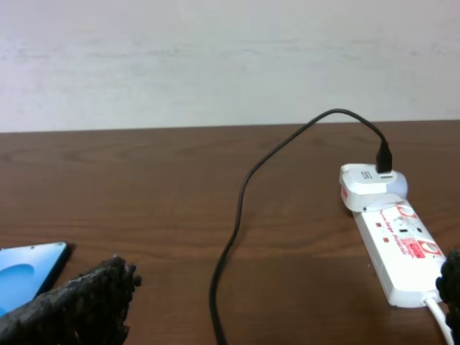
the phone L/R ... left
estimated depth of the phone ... 0.299 m
